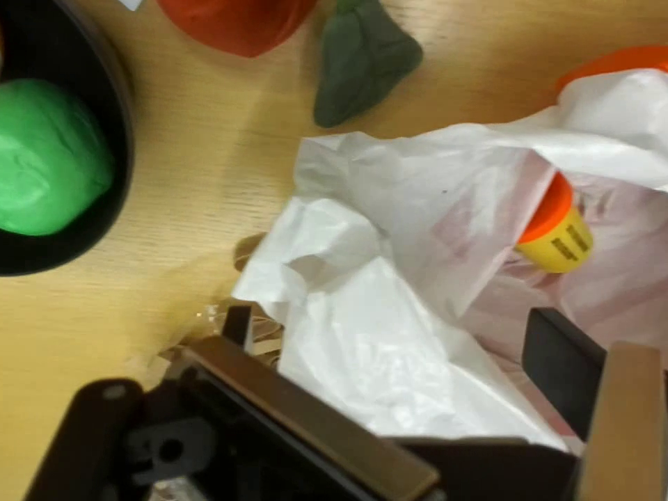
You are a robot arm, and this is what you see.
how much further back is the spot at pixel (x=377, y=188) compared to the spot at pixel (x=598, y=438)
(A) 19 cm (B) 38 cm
A
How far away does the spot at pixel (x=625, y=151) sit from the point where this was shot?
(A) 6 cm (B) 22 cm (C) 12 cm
B
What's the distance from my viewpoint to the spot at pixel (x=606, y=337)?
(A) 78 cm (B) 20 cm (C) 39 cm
C
